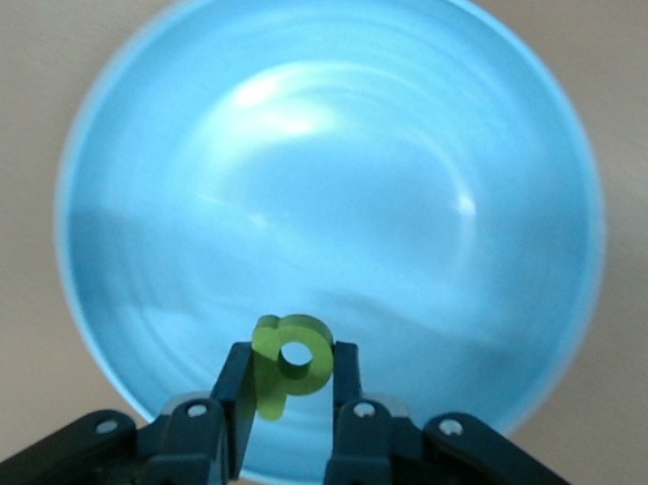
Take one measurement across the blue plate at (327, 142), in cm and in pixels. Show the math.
Real size ≈ 19.6 cm
Edge pixels: (60, 183), (600, 203)
Size in pixels = √((600 - 60)² + (203 - 183)²) = 540 px
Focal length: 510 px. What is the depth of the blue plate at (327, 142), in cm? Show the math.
Depth = focal length · real size / size in pixels = 510 · 19.6 / 540 = 18.5 cm
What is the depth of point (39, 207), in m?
0.215
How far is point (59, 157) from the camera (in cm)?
21.1
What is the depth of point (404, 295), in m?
0.206
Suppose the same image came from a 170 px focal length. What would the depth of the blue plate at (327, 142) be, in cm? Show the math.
Depth = focal length · real size / size in pixels = 170 · 19.6 / 540 = 6.2 cm
